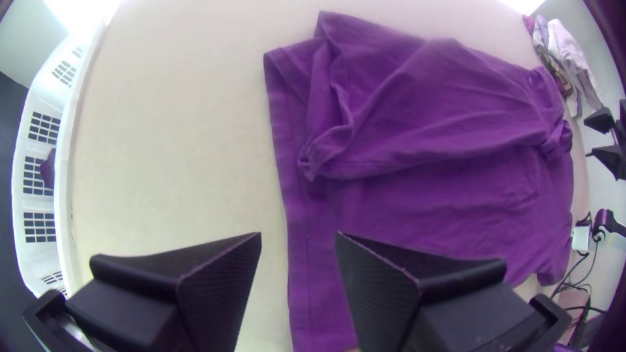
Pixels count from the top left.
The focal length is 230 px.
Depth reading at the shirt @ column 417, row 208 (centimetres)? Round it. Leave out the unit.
18
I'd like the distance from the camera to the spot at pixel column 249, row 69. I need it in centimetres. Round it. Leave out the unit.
20
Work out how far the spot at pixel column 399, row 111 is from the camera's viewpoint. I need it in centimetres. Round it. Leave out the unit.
18
